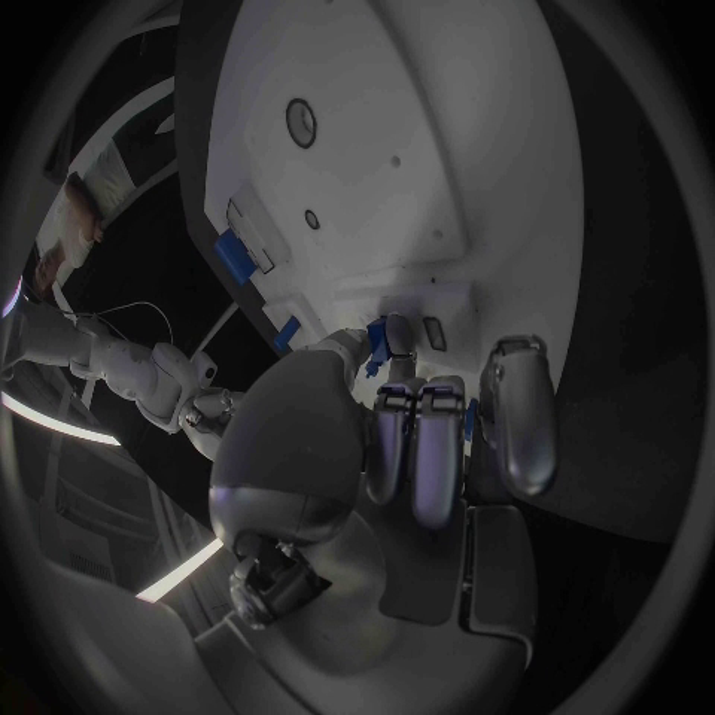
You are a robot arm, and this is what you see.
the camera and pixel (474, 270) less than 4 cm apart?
no
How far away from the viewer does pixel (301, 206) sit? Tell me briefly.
Roughly 11.7 cm.
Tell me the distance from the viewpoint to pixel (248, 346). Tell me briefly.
Its depth is about 134.4 cm.
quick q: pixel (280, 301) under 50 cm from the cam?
yes
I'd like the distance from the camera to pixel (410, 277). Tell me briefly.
Looks like 11.7 cm.
